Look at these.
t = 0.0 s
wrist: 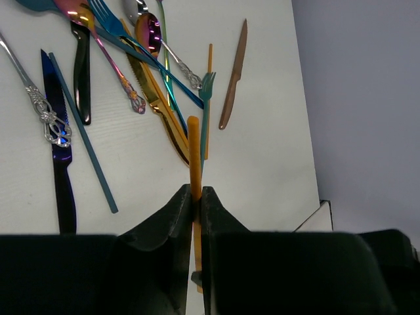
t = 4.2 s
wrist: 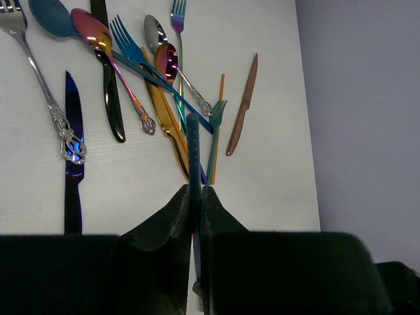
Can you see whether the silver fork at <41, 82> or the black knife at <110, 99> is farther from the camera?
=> the black knife
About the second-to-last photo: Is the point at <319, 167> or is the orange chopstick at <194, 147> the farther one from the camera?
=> the point at <319, 167>
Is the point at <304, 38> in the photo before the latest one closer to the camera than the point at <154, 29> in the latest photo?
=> no
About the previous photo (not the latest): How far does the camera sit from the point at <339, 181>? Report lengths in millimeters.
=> around 678 mm
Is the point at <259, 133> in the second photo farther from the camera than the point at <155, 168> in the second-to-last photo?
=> yes
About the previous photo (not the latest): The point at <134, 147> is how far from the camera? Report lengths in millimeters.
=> around 325 mm
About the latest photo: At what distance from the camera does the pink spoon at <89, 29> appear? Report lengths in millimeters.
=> around 278 mm
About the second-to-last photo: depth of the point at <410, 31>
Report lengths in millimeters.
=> around 493 mm
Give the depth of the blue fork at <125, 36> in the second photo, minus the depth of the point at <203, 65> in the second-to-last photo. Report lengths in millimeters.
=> -93 mm
